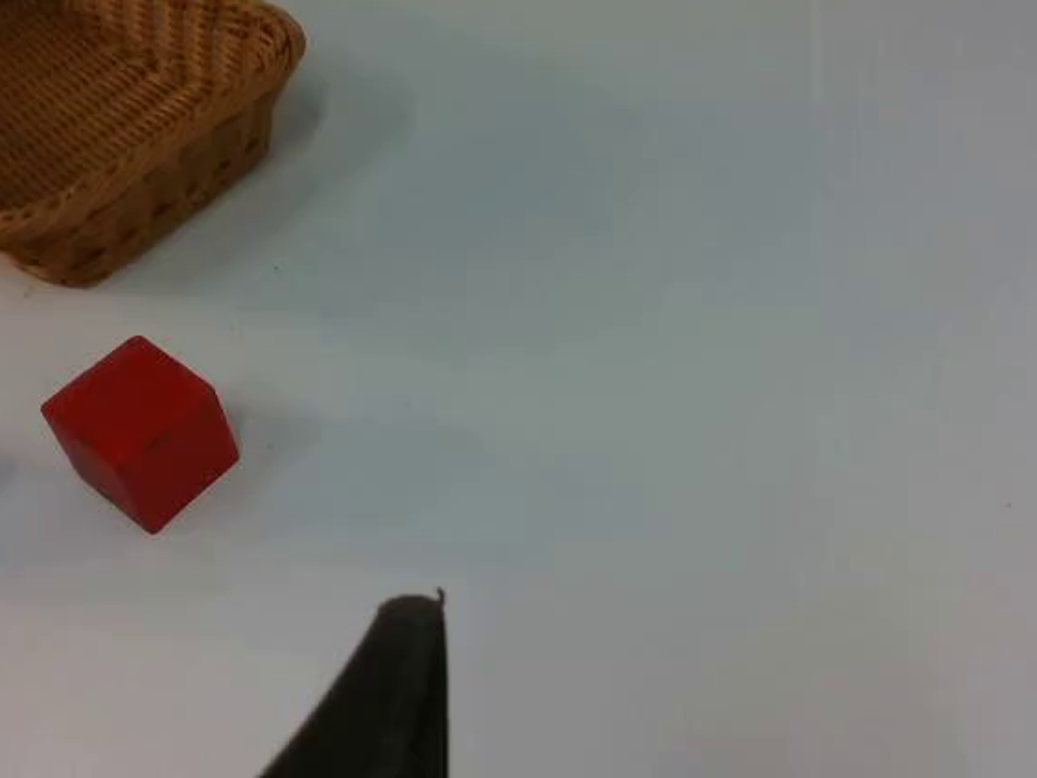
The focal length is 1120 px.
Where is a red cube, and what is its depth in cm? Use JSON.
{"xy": [140, 426], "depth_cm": 43.2}
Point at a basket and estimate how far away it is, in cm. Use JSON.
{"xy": [96, 85], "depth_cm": 63.7}
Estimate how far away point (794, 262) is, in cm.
53.8
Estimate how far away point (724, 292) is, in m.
0.528
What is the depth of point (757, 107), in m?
0.614
